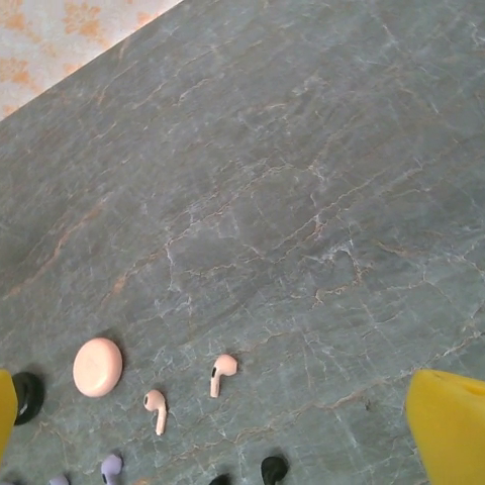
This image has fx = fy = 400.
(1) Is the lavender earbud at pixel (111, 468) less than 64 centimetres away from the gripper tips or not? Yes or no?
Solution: Yes.
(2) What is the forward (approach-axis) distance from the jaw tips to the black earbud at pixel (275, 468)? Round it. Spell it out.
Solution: Nine centimetres.
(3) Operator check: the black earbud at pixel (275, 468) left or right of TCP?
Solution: Right.
